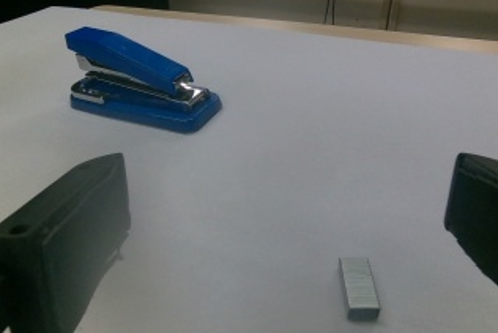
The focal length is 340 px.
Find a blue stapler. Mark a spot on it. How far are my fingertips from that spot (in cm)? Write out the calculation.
Where the fingertips would meet: at (281, 169), depth ≈ 11.2 cm
Blue stapler: at (136, 87), depth ≈ 27.2 cm
Ahead = object depth − fingertip depth = 27.2 − 11.2 = 16.0 cm
Right of the fingertips ≈ -10.3 cm
Down from the fingertips ≈ -5.3 cm
Total distance = √(ahead² + right² + down²) = √(16.0² + (-10.3)² + (-5.3)²) = 19.8 cm
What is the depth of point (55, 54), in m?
0.40
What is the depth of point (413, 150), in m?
0.22
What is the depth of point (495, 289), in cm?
14.5
